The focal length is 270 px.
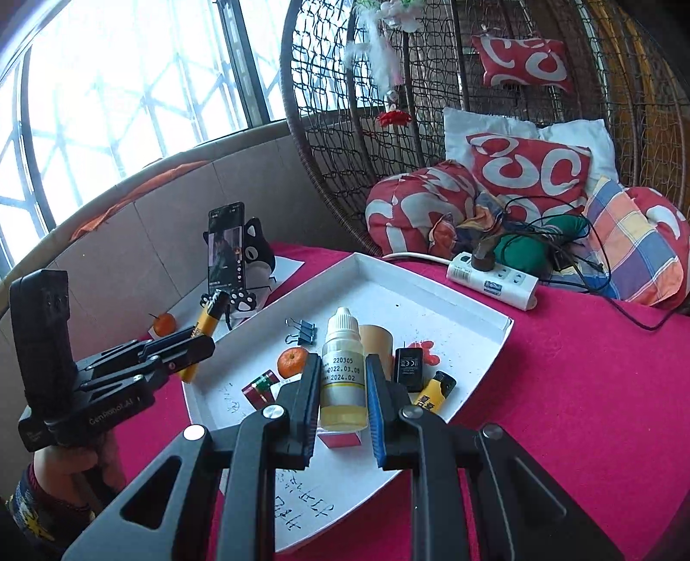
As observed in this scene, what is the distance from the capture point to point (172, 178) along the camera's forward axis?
41.9 cm

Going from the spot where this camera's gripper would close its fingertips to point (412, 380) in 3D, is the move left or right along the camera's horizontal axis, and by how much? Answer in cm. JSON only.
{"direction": "right", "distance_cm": 6.4}

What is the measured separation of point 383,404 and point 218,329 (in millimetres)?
381

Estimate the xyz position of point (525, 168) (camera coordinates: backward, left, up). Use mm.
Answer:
(-527, -490, 327)

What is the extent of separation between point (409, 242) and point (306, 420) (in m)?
0.391

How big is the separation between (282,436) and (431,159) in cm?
82.3

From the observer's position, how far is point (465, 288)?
0.336 m

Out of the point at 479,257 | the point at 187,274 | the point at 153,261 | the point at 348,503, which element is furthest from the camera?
the point at 187,274

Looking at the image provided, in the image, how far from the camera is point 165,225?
0.433m

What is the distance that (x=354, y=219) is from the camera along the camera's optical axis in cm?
50.3

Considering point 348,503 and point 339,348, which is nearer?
point 339,348

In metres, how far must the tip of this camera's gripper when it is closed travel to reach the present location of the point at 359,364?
0.019

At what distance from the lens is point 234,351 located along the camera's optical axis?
32.4 centimetres

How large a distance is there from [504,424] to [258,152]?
2.290 ft

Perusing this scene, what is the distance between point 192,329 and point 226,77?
844 millimetres

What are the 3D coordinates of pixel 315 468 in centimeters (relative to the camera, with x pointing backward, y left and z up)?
(-19.8, 2.4, -15.9)

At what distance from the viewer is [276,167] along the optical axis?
0.620 m

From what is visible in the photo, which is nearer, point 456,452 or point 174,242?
point 456,452

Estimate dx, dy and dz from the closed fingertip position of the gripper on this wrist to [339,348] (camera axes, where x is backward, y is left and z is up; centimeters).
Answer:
(1.3, 0.2, 1.1)

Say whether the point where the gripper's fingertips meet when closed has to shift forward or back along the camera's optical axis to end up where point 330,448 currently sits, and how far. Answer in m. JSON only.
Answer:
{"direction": "forward", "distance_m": 0.083}

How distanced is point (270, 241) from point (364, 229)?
0.275 m

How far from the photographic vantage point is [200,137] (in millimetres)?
608

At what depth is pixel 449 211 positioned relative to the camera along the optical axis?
460 mm

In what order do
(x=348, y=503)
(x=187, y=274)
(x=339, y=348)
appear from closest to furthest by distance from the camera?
(x=339, y=348) < (x=348, y=503) < (x=187, y=274)

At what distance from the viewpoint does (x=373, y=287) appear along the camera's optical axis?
0.386 metres

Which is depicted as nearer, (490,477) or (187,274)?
(490,477)

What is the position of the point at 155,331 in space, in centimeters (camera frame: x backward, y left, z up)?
(-39.2, 34.1, -7.3)
